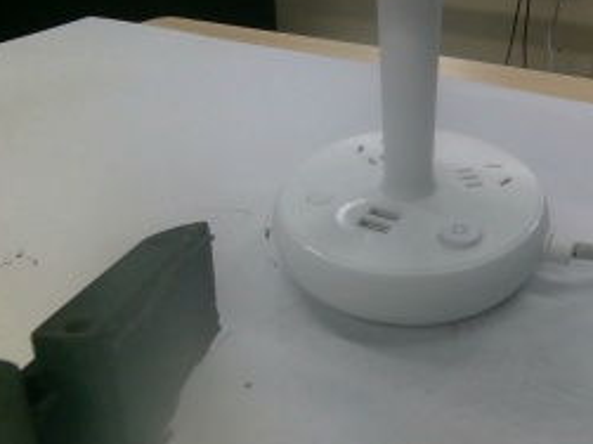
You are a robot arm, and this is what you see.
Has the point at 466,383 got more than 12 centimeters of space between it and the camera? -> yes
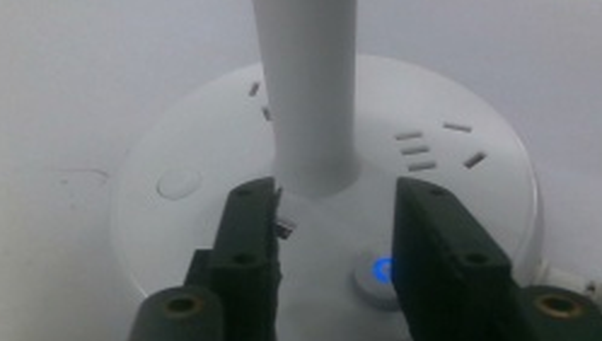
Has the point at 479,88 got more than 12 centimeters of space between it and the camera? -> yes
